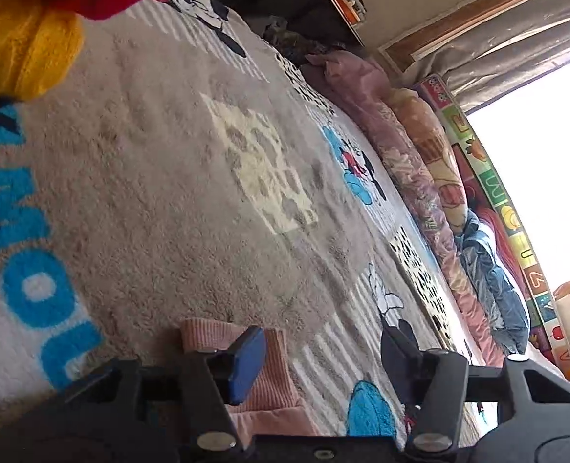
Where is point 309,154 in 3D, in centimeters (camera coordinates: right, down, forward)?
(3.4, -11.1, 51.7)

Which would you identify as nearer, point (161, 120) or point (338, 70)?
point (161, 120)

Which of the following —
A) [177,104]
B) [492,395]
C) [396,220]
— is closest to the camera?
[492,395]

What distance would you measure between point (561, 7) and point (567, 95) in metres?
0.47

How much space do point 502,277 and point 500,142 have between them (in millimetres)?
711

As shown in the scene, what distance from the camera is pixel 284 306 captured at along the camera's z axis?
0.26 m

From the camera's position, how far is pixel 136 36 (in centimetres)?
26.2

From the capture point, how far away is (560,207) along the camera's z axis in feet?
4.74

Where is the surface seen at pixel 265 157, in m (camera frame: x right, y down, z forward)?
(-0.021, -0.077, 0.372)

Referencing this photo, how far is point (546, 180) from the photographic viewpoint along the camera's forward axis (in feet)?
4.78

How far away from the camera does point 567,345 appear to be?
4.802 feet

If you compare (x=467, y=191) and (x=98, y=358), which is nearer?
(x=98, y=358)

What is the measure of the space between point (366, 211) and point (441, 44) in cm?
133.8

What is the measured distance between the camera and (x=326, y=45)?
1.47 m

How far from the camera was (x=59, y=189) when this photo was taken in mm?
143

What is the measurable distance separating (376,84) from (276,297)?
1.29m

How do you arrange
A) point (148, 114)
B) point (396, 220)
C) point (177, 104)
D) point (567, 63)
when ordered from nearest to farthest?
point (148, 114)
point (177, 104)
point (396, 220)
point (567, 63)

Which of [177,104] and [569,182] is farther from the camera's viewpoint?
[569,182]

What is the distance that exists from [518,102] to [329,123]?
127.4cm

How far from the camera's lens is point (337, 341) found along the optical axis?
0.29m

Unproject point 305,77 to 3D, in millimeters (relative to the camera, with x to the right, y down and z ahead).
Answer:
(65, -578, 1287)

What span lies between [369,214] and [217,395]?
62.2cm

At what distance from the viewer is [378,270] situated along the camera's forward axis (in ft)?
1.71
